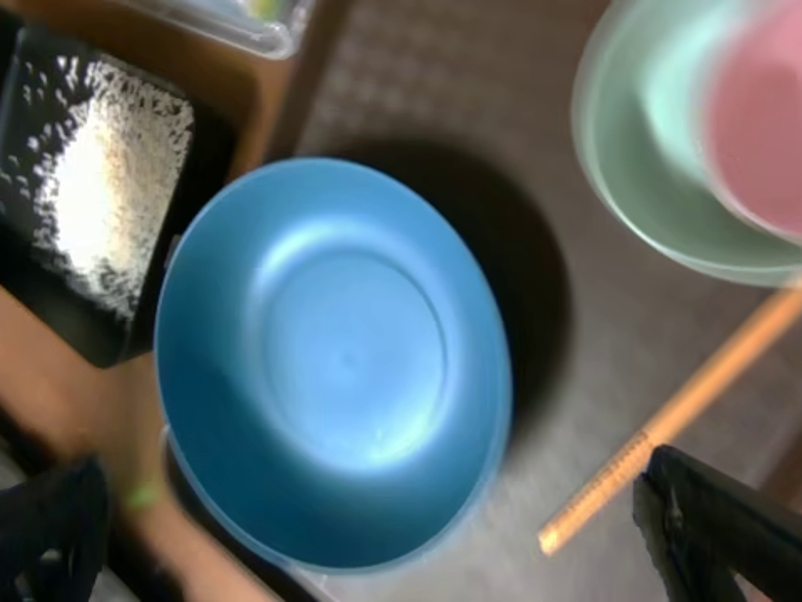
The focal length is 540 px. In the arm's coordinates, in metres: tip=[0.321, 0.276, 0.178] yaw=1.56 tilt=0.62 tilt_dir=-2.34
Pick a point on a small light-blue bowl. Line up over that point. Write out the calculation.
Small light-blue bowl: pixel (333, 360)
Where the gripper would land: (543, 366)
Offset right in the image ≈ -0.115 m
Offset up in the image ≈ -0.004 m
Image right, in the arm's axes = (cos(yaw), sin(yaw)) = (cos(1.56), sin(1.56)) = (0.011, 1.000)
Image up, in the arm's axes = (-sin(yaw), cos(yaw)) = (-1.000, 0.011)
Move = offset right * image right + offset up * image up = -0.115 * (0.011, 1.000) + (-0.004) * (-1.000, 0.011) = (0.003, -0.115) m
Target = tip + move = (0.321, 0.276) + (0.003, -0.115) = (0.324, 0.161) m
Length of the move = sqrt(0.003^2 + (-0.115)^2) = 0.115 m
Lined up to begin with (within 0.02 m)? 0.115 >= 0.02, so no
